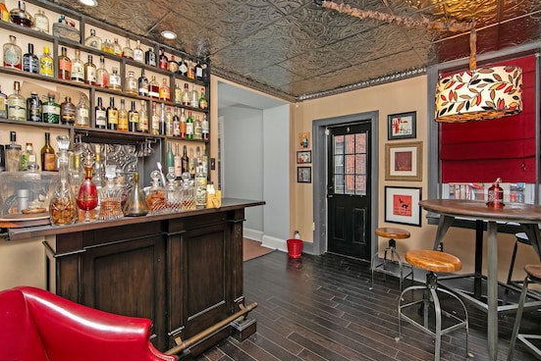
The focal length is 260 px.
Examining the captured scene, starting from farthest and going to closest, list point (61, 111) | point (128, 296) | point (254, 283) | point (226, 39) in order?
1. point (254, 283)
2. point (226, 39)
3. point (61, 111)
4. point (128, 296)

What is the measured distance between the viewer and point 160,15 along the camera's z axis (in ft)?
6.99

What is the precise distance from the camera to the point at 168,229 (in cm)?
177

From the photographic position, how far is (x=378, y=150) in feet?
12.4

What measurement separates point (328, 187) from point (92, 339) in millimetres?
3866

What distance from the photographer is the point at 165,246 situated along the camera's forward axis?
180 cm

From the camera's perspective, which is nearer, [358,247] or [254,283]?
[254,283]

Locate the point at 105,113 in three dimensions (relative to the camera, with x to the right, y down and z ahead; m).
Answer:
(-1.40, -0.57, 2.18)

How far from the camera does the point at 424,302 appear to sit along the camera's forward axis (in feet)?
7.45

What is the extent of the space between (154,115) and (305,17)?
64.6 inches

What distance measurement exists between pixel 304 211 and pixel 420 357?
9.06ft

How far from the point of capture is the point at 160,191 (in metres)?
1.82

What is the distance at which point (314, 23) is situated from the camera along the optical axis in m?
2.26

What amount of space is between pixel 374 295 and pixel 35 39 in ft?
12.7

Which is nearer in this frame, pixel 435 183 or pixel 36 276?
pixel 36 276

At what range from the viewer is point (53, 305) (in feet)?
3.70

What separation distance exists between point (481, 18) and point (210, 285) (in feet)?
10.4

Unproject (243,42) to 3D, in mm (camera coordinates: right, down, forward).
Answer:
(-279, -1397, 2616)

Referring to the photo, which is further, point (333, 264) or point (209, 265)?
point (333, 264)

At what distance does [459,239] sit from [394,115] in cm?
175

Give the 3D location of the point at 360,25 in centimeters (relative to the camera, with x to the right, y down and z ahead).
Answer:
(80, -138, 232)

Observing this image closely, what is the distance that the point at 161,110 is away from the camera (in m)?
2.57

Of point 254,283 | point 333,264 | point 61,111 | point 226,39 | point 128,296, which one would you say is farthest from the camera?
point 333,264
